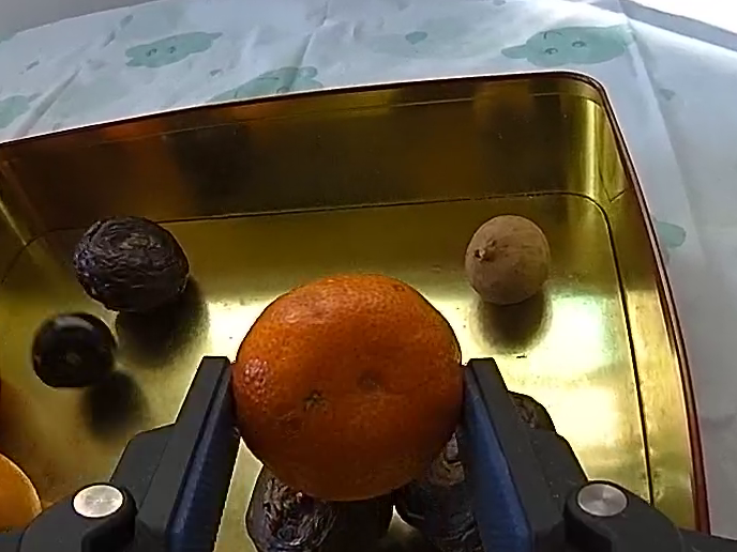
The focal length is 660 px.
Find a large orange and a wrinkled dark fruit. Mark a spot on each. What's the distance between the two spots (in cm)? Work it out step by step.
Large orange: at (346, 380), depth ≈ 10.2 cm
Wrinkled dark fruit: at (310, 539), depth ≈ 12.2 cm
Gap across the image ≈ 4.1 cm
Depth gap = 12.2 − 10.2 = 2.0 cm
Straight-line distance = √(gap across the image² + depth gap²) = √(4.1² + 2.0²) = 4.6 cm
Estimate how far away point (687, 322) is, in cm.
16.6
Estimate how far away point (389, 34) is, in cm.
34.2
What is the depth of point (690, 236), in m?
0.190
